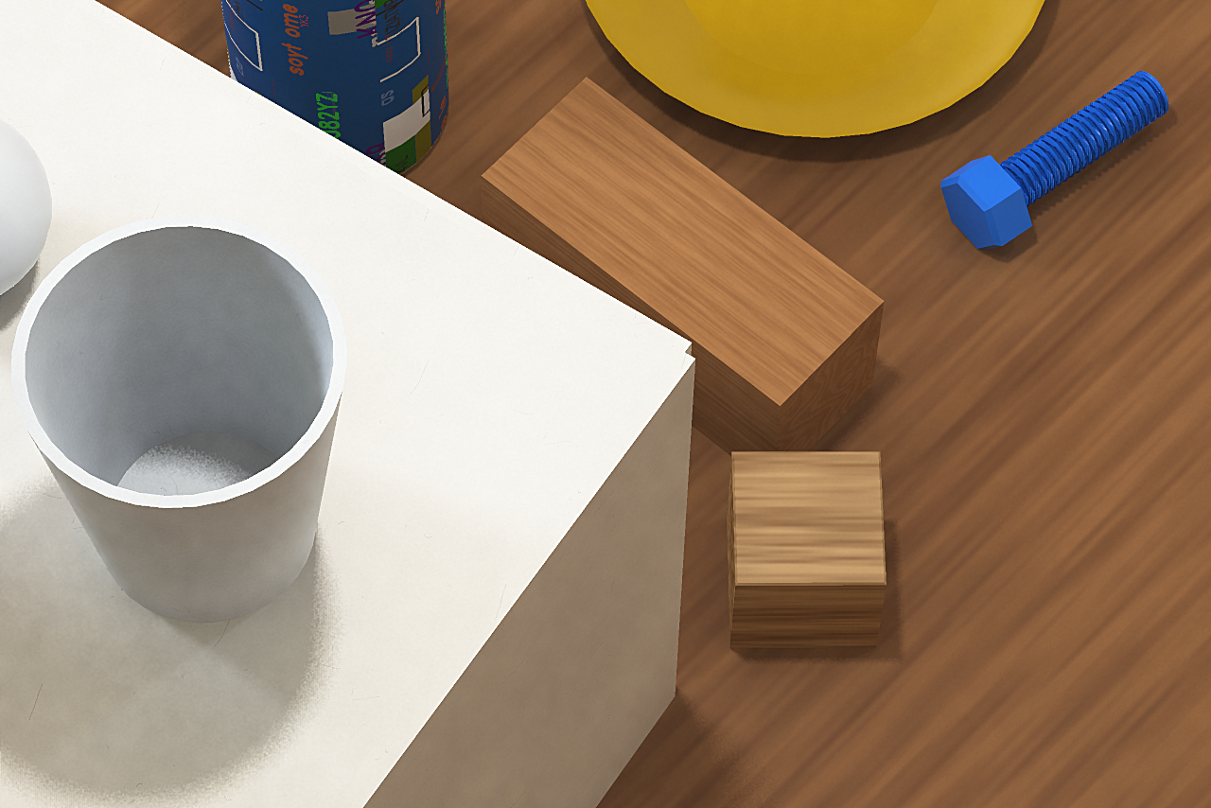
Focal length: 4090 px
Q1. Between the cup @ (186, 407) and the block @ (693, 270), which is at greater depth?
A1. the block

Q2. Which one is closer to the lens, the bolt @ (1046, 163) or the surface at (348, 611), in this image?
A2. the surface at (348, 611)

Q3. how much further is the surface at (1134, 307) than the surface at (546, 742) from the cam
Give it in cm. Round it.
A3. roughly 17 centimeters

